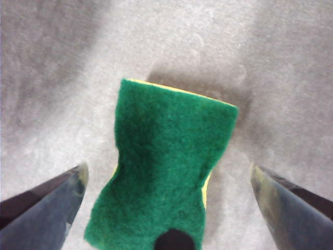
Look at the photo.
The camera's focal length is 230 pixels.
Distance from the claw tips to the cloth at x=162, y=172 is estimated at 7 millimetres.
